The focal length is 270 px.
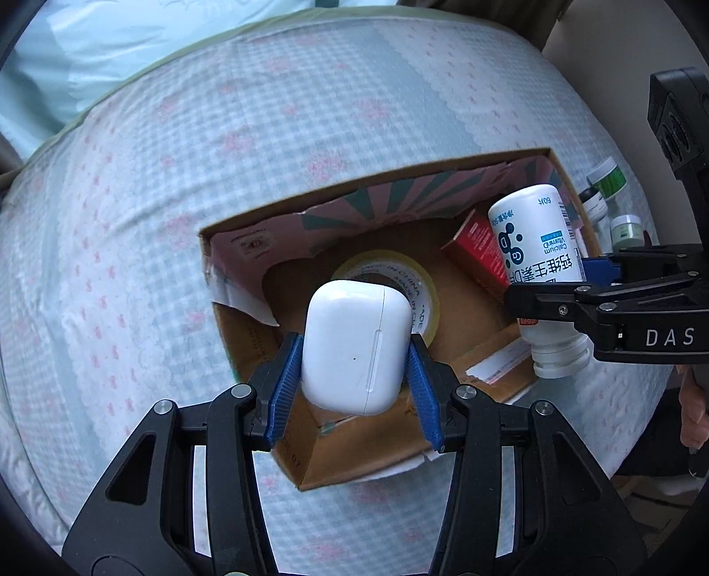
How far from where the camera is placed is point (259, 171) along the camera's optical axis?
26.5cm

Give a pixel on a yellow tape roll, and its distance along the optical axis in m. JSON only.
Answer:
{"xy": [399, 275], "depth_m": 0.223}

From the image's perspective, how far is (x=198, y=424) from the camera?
0.205 feet

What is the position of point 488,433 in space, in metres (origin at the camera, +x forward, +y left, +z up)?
(0.056, -0.035, -0.043)

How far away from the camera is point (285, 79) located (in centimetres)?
29.6

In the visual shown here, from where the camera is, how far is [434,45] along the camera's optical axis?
349 mm

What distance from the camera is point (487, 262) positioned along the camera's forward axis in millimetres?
228

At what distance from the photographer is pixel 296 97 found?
292 mm

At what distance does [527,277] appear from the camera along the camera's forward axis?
0.399 feet

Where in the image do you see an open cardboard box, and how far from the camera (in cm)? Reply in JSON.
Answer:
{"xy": [248, 337], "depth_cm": 16.6}

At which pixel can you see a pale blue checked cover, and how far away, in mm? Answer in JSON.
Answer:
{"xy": [222, 133], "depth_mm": 271}

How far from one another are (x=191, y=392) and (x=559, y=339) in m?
0.298

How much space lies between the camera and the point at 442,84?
32.3cm

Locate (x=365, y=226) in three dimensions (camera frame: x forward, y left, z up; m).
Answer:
(0.238, -0.010, 0.039)

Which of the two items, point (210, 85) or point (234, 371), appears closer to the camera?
point (234, 371)

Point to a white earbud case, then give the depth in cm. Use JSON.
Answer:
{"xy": [355, 346], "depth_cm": 9.8}

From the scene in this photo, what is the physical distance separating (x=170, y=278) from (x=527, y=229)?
0.301m

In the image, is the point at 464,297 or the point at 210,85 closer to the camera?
the point at 464,297

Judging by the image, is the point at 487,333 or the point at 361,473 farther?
the point at 487,333

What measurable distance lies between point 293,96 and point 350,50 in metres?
0.143

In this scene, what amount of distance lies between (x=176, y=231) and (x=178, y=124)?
164 millimetres

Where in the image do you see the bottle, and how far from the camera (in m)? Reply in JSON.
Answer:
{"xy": [536, 248], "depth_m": 0.116}
